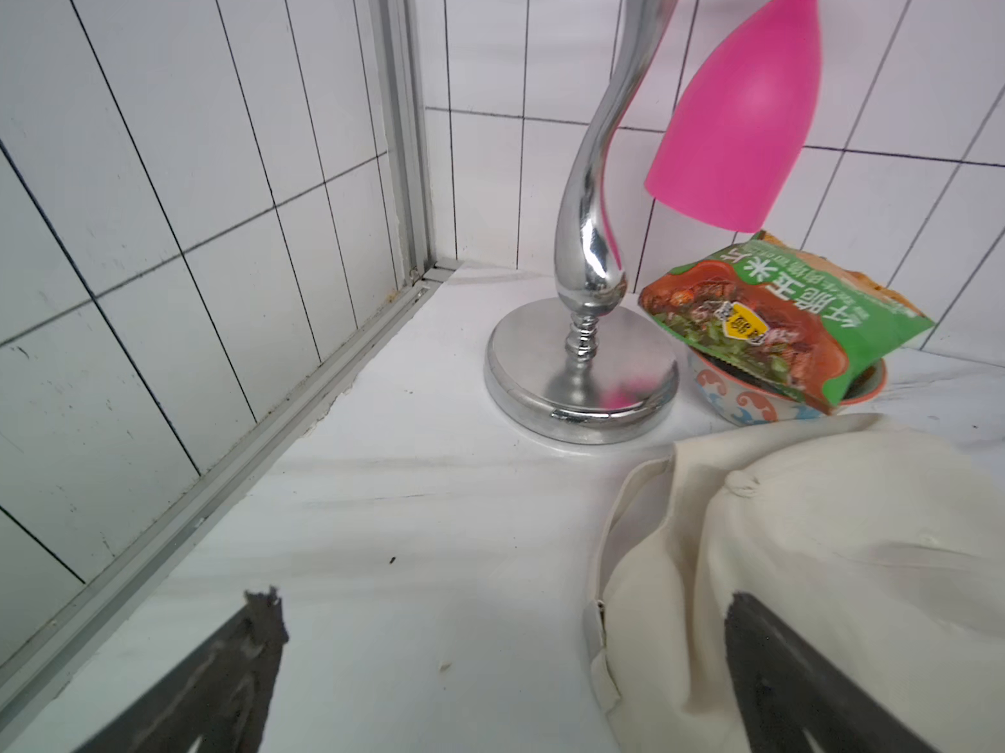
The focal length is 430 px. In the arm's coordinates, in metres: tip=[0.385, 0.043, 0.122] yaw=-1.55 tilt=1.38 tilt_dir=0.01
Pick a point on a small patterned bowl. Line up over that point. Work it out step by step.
Small patterned bowl: pixel (735, 402)
Spot straight below the gripper: below the picture
Error right in the picture ≈ 0.149 m
Error up in the picture ≈ 0.150 m
Picture right, in the arm's axes = (cos(yaw), sin(yaw)) = (cos(-1.55), sin(-1.55)) = (0.021, -1.000)
Picture up, in the arm's axes = (-sin(yaw), cos(yaw)) = (1.000, 0.021)
Move = error right × picture right + error up × picture up = 0.149 × (0.021, -1.000) + 0.150 × (1.000, 0.021) = (0.153, -0.146) m
Target = tip + move = (0.385, 0.043) + (0.153, -0.146) = (0.538, -0.103) m
Distance to move = √(0.153² + (-0.146)²) = 0.211 m
Lined up before moving (within 0.02 m)? 0.211 ≥ 0.02, so no
